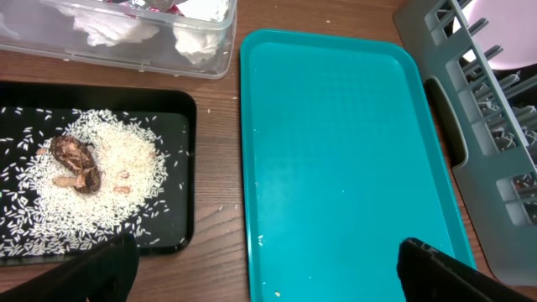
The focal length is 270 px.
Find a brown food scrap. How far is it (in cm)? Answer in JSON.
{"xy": [70, 151], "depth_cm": 29.0}
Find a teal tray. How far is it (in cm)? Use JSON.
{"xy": [349, 191], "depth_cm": 37.0}
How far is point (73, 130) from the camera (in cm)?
31.8
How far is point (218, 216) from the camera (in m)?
0.33
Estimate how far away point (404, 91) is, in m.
0.46
